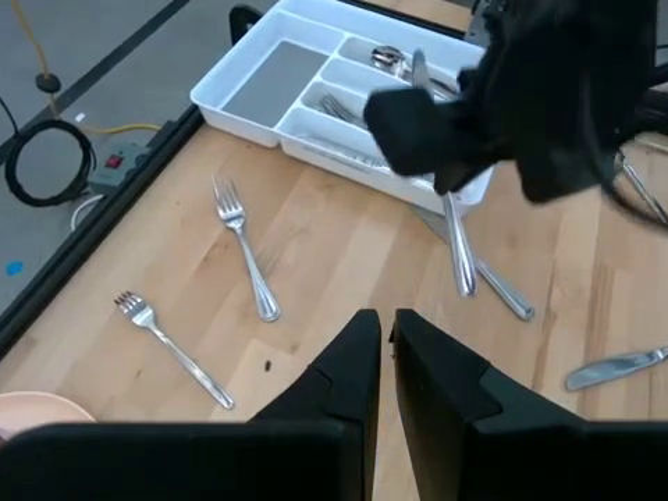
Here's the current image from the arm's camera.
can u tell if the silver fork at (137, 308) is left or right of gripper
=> Left.
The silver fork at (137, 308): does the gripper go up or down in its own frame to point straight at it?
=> Down.
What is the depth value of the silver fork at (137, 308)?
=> 0.463 m.
